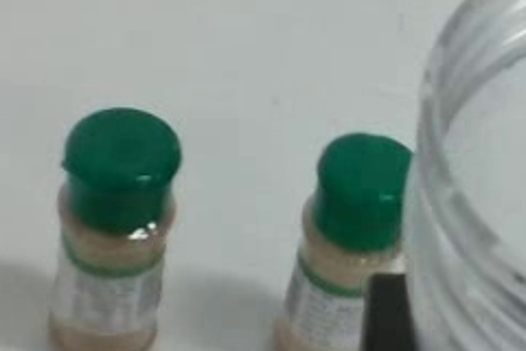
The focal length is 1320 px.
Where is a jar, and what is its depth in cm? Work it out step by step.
Pixel: (121, 161)
Edge pixels: (62, 236), (165, 248)
Apparent size = sqrt((165 - 62)^2 + (248 - 236)^2) = 104 px
True size ≈ 3.3 cm
Distance from the camera = focal length * true size / apparent size = 1320 * 3.3 / 104 = 41.9 cm
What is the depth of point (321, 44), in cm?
62.7
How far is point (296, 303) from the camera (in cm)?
46.7
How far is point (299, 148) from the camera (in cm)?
57.6
